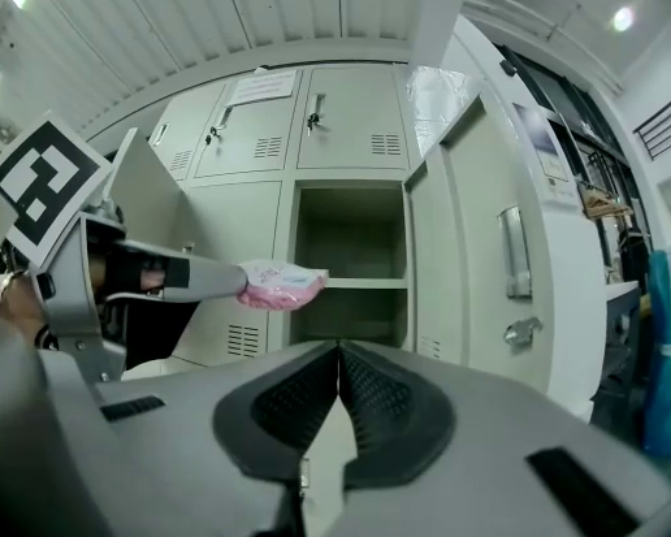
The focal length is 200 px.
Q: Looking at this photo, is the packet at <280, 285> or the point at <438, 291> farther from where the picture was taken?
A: The point at <438, 291> is farther.
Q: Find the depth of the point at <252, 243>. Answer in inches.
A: It's roughly 15.3 in from the lens.
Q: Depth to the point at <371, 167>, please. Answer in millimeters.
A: About 393 mm from the camera.
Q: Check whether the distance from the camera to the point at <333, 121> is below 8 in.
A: Nope.
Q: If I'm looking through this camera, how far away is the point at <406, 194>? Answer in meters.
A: Roughly 0.380 m from the viewpoint.
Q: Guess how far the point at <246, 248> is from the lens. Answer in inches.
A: The depth is 15.3 in.
